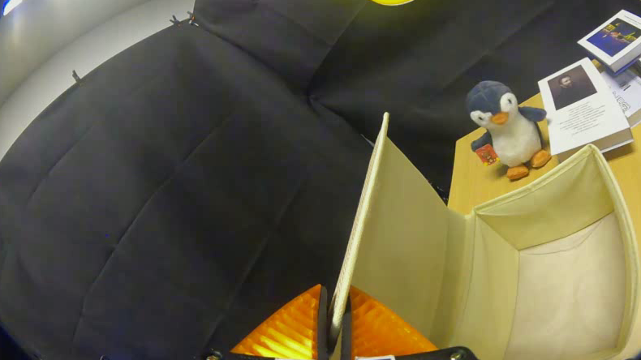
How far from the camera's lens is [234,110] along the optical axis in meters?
0.877

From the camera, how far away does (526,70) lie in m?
0.543

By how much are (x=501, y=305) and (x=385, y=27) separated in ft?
2.825

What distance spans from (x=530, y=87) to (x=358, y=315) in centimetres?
87.0

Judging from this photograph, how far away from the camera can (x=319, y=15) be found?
0.753 meters

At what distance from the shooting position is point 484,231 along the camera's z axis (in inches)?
12.21

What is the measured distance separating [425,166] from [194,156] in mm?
898

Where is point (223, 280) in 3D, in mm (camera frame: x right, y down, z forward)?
(-272, 319, 657)

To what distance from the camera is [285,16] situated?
0.806 metres

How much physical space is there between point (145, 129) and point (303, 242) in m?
0.664

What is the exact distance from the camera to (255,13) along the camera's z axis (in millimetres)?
838

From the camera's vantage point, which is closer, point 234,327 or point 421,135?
point 234,327

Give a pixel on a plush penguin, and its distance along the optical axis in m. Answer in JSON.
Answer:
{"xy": [507, 128], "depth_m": 0.417}

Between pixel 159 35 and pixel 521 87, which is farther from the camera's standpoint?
pixel 159 35

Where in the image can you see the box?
(606, 206)

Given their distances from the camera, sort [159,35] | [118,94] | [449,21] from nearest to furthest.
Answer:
[449,21]
[118,94]
[159,35]

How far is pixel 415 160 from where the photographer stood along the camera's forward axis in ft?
3.549

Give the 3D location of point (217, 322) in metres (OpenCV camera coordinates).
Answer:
(-0.291, 0.446, 0.595)

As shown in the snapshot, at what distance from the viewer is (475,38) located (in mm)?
569
